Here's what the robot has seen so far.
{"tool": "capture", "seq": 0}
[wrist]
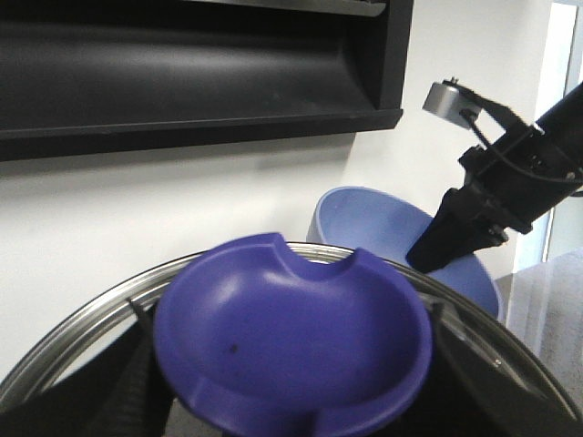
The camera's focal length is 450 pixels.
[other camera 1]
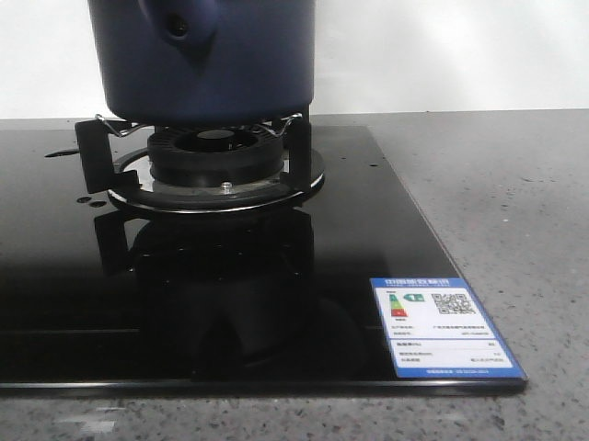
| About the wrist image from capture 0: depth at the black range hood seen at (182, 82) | 39.2 cm |
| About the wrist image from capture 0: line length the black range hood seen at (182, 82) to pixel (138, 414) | 35.6 cm |
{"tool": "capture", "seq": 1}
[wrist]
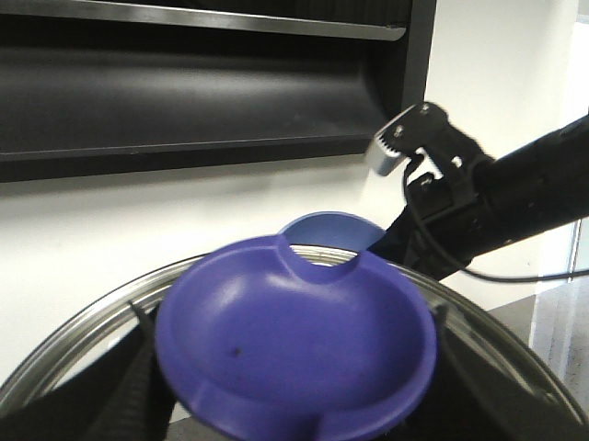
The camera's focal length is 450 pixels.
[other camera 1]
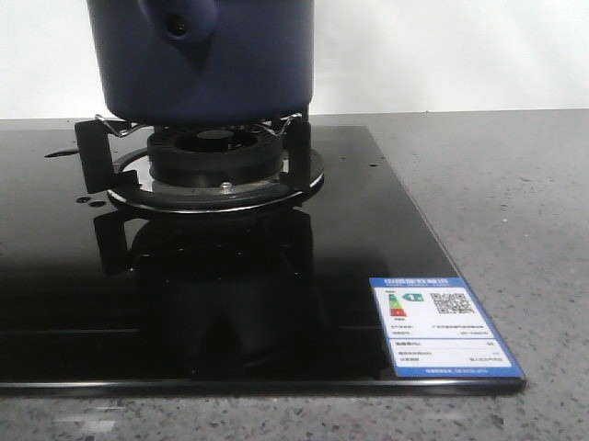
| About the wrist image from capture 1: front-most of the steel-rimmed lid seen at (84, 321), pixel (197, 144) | The steel-rimmed lid seen at (84, 321) |
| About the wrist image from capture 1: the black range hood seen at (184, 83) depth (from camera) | 40.6 cm |
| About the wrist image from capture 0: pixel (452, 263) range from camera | 35.2 cm |
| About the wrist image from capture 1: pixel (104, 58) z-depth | 37.4 cm |
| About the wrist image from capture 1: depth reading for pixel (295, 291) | 9.9 cm |
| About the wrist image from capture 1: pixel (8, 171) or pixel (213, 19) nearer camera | Pixel (8, 171) |
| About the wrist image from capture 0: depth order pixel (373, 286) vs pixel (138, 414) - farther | Pixel (373, 286) |
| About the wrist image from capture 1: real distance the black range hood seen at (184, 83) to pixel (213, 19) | 6.3 cm |
